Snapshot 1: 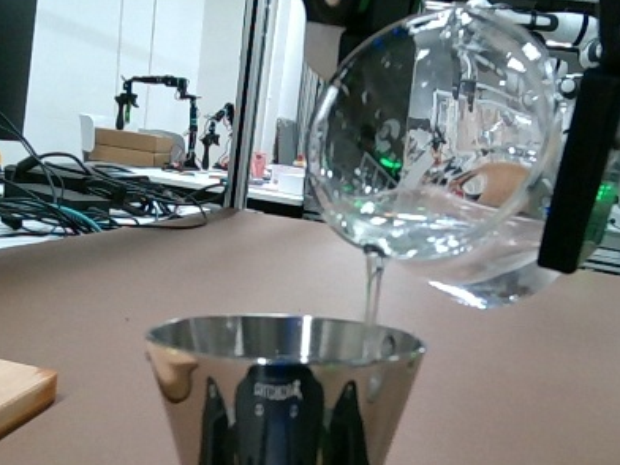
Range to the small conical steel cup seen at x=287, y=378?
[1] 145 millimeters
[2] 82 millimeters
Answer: 2
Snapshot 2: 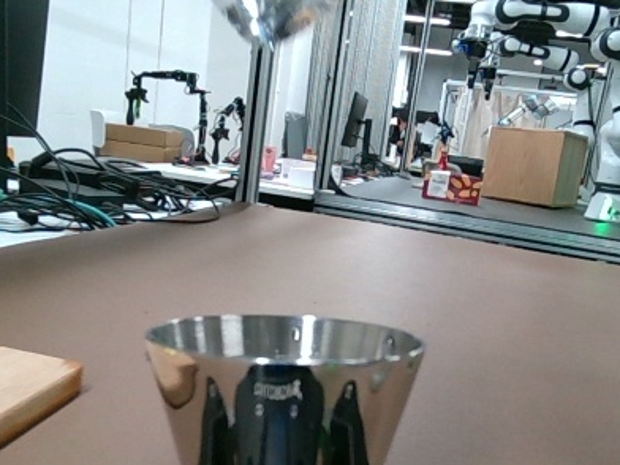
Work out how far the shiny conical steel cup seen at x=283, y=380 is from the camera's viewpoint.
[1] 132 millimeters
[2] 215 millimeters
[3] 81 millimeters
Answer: 3
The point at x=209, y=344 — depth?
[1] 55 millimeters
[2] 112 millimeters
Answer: 2
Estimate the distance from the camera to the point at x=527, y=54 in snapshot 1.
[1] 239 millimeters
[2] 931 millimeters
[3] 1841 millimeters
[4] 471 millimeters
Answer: 1
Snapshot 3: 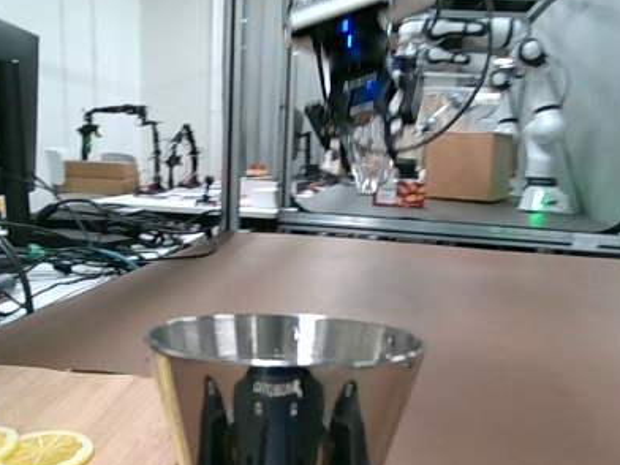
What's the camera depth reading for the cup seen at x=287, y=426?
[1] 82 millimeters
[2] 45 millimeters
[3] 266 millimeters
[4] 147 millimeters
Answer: 1
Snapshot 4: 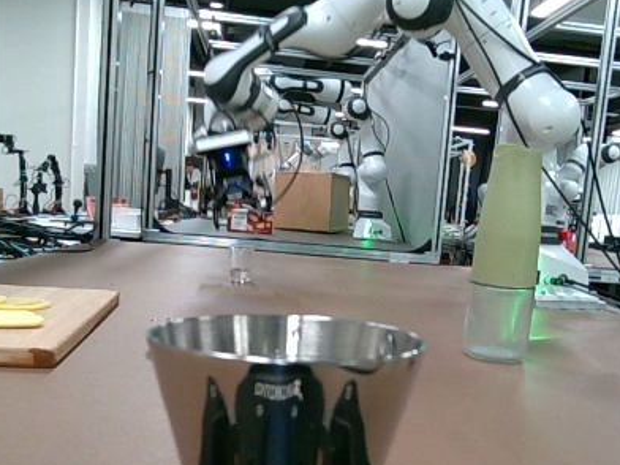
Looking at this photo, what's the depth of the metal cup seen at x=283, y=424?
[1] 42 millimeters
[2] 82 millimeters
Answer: 2
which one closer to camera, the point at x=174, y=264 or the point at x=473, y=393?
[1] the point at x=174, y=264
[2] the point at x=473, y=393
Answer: 2
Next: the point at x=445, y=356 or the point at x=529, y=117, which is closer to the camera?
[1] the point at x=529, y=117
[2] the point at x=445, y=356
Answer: 2
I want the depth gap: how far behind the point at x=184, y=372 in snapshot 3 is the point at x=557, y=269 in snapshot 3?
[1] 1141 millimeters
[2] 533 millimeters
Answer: 1
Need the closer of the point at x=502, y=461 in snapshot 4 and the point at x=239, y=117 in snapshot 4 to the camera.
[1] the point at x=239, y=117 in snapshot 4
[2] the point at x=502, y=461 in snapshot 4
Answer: 2
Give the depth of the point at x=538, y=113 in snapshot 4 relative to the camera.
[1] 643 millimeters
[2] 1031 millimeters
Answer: 2
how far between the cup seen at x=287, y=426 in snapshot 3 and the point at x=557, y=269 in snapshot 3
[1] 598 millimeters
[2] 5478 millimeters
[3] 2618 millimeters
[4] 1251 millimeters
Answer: 4
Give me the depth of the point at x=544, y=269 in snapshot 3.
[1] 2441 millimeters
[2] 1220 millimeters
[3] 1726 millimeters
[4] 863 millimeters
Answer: 2
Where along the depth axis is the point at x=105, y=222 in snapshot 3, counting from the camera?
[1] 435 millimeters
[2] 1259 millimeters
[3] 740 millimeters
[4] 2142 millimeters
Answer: 2
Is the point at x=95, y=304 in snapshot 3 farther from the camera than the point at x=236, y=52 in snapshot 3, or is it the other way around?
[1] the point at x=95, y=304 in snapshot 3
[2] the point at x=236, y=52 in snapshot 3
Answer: 2
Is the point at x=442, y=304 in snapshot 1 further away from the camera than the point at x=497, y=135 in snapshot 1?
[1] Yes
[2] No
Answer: 1
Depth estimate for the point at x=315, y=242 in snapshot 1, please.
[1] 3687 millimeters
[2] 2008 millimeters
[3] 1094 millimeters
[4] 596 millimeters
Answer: 3
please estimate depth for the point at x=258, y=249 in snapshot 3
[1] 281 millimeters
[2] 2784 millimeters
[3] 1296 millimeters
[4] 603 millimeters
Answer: 3
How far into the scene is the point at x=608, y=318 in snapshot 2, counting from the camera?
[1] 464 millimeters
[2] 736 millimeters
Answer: 2
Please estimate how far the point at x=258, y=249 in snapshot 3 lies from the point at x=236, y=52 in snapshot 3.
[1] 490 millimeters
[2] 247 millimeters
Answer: 1
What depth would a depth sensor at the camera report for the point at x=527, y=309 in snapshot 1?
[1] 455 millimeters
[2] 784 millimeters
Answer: 2
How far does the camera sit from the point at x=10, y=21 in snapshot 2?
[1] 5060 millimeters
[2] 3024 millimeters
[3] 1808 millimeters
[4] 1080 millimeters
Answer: 4
